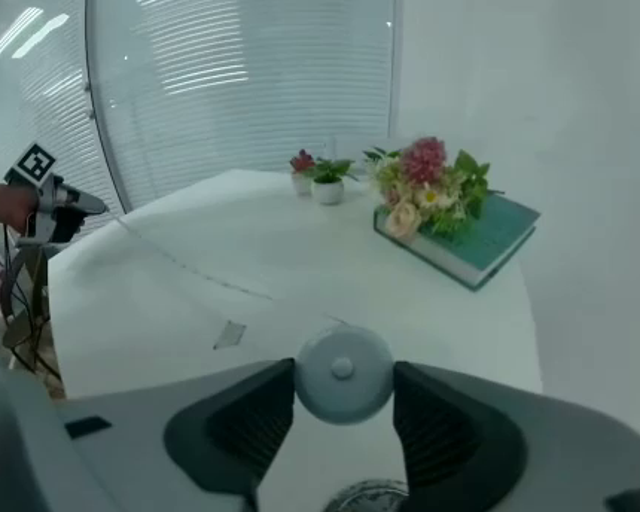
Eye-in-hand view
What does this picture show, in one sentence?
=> A gripper's view of a white table with two small potted plants, a green book-like object and some flowers, with another gripper device off to the left and window blinds behind.
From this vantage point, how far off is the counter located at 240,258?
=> 296mm.
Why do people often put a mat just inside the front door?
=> It lets people wipe dirt and water off their shoes before walking through the home.
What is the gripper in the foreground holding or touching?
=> It has a round, grey, lid-like object with a small knob between its jaws.
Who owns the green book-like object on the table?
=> Can't tell from the photo.
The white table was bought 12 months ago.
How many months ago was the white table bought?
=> It was bought 12 months ago.
